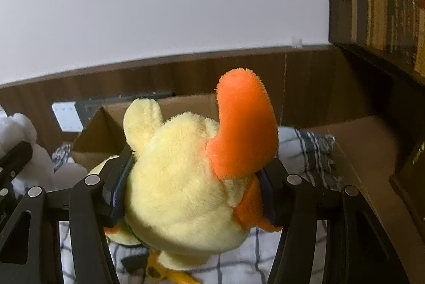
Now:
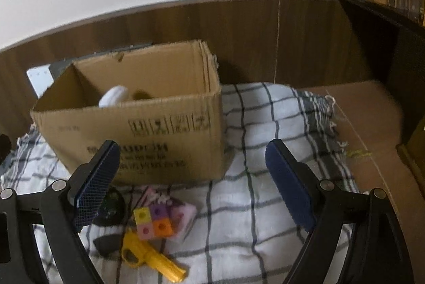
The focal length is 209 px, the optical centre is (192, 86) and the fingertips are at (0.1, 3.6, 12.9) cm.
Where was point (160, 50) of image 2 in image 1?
[182, 101]
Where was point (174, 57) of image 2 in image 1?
[194, 107]
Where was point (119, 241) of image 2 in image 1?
[144, 261]
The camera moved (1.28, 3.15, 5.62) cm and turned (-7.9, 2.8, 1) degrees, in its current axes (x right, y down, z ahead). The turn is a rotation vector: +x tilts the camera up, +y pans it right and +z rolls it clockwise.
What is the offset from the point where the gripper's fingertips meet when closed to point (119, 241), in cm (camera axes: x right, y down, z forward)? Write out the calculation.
In image 1: (144, 261)
Lens distortion: too large to triangulate
Depth: about 19.5 cm
Right of the camera: about -9.1 cm
Down from the camera: about 19.4 cm
Offset = (right, down, depth) - fingertips = (-9.1, 19.4, 19.5) - (0.1, 3.6, 12.9) = (-9.2, 15.8, 6.6) cm
Between the fingers? no
